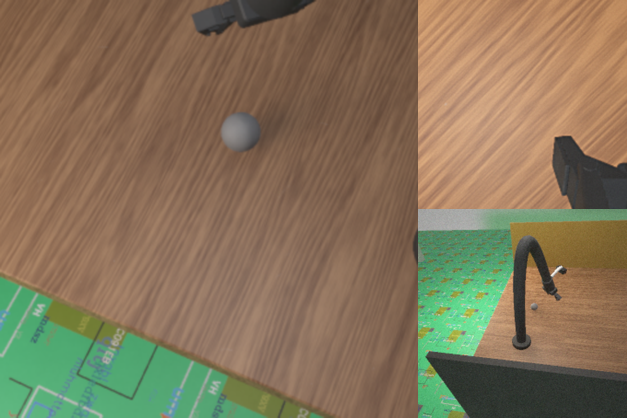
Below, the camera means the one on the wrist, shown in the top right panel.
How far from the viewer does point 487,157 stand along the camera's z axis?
220mm

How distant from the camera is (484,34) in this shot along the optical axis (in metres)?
0.214

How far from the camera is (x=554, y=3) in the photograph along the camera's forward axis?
216 millimetres

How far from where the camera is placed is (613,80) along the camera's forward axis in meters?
0.221

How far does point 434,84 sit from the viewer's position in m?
0.215

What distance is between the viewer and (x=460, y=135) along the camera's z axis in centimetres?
21.8
